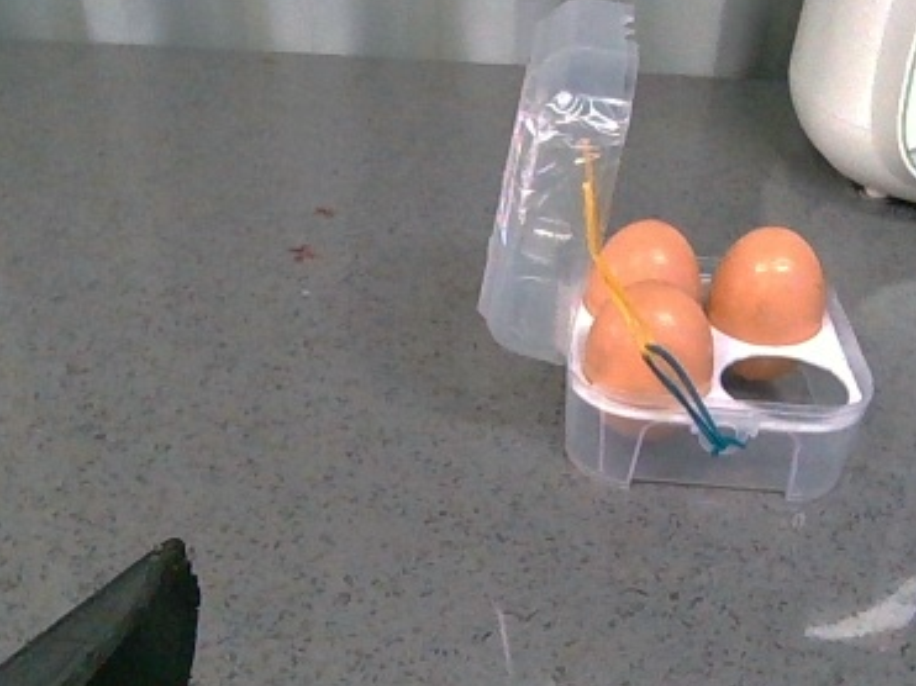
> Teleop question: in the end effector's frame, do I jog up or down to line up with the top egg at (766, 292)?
down
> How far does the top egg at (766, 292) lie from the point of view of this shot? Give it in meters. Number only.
0.337
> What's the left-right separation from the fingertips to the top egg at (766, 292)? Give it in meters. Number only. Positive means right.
0.079
